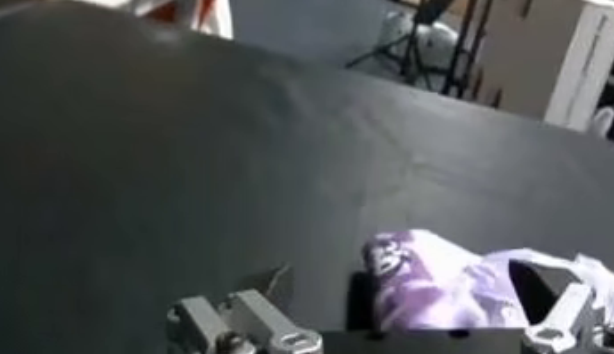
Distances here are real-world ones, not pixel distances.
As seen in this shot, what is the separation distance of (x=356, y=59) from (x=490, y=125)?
3.023m

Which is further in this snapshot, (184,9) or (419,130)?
(184,9)

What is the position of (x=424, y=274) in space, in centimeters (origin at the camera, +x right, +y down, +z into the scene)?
(5.2, 4.3, 25.7)

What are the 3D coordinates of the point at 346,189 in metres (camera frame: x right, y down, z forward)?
(0.026, 0.008, 0.378)

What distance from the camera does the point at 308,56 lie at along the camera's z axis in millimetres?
3370

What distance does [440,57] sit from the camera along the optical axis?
365.4cm

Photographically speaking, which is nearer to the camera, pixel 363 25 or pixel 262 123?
pixel 262 123

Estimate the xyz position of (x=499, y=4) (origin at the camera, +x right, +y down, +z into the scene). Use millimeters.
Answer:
(610, -547, 1764)

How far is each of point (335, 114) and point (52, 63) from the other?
0.214 metres

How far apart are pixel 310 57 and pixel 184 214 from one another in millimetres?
3077

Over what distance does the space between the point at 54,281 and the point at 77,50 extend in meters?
0.276

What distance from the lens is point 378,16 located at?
4.778m

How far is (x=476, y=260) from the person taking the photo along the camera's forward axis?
0.270m

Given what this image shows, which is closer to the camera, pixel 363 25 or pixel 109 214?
pixel 109 214

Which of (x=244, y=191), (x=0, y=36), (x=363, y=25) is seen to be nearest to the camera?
(x=244, y=191)

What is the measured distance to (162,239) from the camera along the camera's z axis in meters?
0.298

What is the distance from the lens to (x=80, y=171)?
333 millimetres

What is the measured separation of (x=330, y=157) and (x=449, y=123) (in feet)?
0.537

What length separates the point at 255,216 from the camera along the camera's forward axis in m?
0.330

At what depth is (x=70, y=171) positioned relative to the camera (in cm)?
33.1

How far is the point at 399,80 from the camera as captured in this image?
3380 mm

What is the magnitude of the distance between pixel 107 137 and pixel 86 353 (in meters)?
0.172

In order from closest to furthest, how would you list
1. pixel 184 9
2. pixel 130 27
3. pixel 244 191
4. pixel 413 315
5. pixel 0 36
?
1. pixel 413 315
2. pixel 244 191
3. pixel 0 36
4. pixel 130 27
5. pixel 184 9
